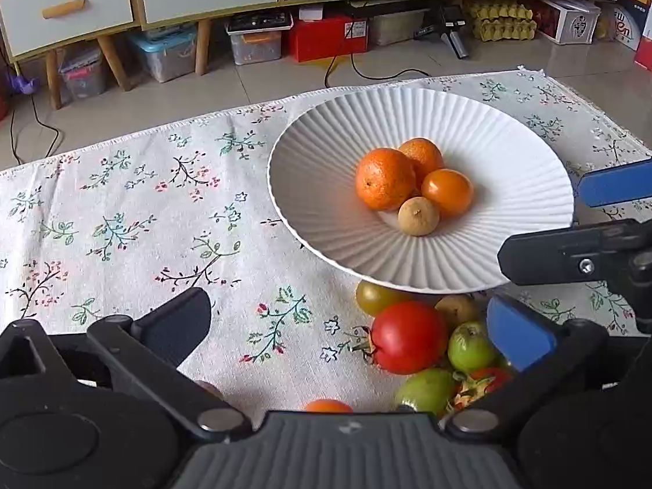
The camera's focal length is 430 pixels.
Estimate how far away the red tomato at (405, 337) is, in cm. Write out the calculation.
Physical size ≈ 3.8 cm
Endpoints: (372, 343), (446, 330)
Size in the image = √((446 − 372)² + (343 − 330)²) = 75 px
Depth = focal length × physical size ÷ size in the image = 430 × 3.8 ÷ 75 = 21.8 cm
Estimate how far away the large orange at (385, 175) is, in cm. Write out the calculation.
Physical size ≈ 4.1 cm
Endpoints: (385, 148), (385, 209)
Size in the image = 209 − 148 = 61 px
Depth = focal length × physical size ÷ size in the image = 430 × 4.1 ÷ 61 = 28.9 cm
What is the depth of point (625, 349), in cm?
7.7
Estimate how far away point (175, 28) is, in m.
1.078
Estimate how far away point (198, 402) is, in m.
0.064
